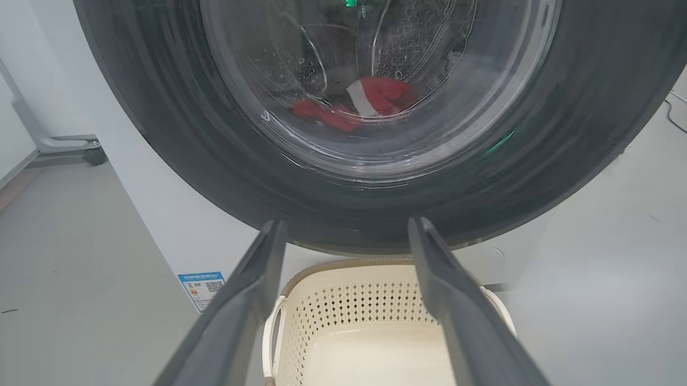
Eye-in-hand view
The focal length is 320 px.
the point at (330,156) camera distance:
35 centimeters
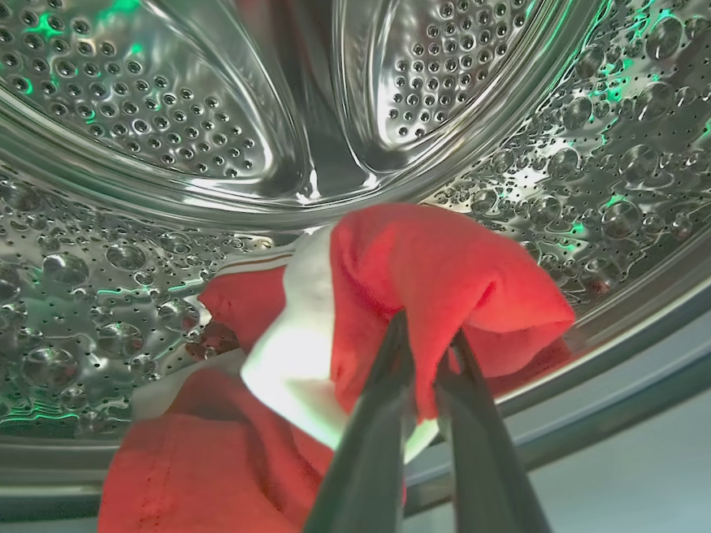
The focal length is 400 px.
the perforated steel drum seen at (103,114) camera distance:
28 centimeters
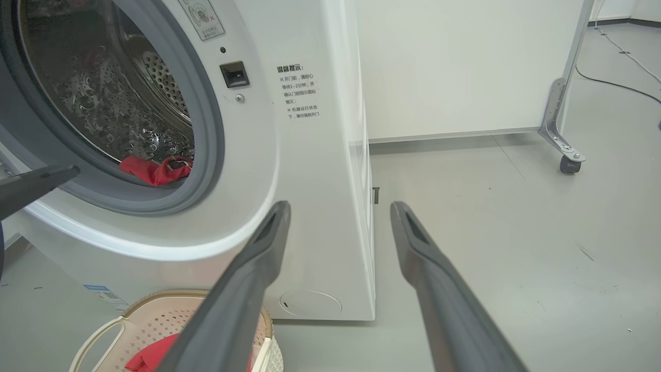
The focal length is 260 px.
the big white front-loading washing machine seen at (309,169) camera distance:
25 centimeters
